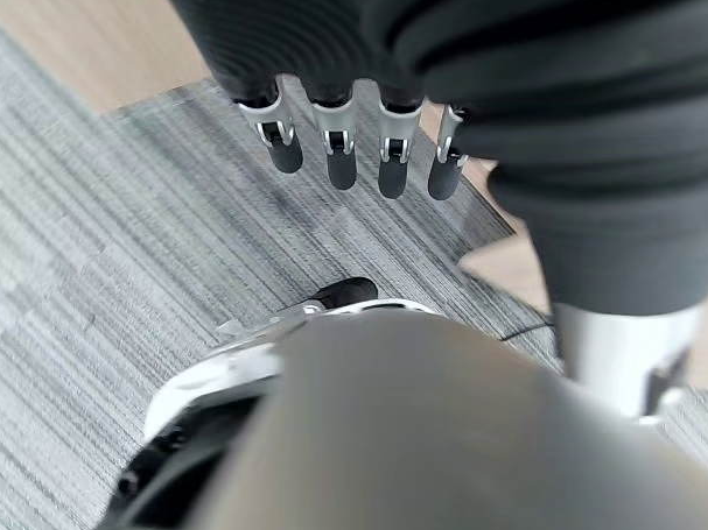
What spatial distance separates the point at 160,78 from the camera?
0.56m

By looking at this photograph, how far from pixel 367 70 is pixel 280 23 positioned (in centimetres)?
1.8

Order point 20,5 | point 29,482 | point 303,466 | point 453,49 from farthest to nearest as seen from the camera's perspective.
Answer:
point 29,482, point 20,5, point 303,466, point 453,49

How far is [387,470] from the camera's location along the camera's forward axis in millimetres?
73

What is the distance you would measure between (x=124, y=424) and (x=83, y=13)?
21.08 inches

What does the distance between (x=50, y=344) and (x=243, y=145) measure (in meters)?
0.42

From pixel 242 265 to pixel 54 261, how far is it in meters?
0.27

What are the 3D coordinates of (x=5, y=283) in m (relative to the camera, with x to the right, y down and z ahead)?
(-0.520, 0.029, 0.560)

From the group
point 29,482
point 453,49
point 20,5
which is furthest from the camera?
point 29,482

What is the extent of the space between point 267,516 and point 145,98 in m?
0.67

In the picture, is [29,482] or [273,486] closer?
[273,486]

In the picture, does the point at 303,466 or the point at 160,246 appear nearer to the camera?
the point at 303,466

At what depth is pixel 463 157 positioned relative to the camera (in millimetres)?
139

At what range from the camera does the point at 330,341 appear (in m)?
0.13

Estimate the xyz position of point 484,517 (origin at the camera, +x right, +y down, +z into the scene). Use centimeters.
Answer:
(2.3, 4.5, 6.2)

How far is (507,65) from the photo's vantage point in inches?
2.08

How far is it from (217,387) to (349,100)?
0.13 m

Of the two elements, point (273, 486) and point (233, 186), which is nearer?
point (273, 486)

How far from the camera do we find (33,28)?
413 millimetres

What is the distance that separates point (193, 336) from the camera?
579mm

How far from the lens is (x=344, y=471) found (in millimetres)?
75

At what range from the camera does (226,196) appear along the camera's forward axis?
61.8cm

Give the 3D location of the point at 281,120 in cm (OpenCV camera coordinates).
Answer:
(-2.8, -5.5, 14.5)
